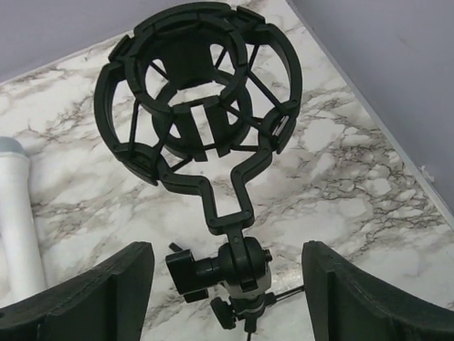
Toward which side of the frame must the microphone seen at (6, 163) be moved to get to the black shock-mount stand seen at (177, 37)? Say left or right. Right.
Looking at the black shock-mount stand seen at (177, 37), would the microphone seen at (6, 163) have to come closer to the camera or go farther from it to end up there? Closer.
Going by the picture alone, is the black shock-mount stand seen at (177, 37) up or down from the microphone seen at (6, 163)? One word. Up.
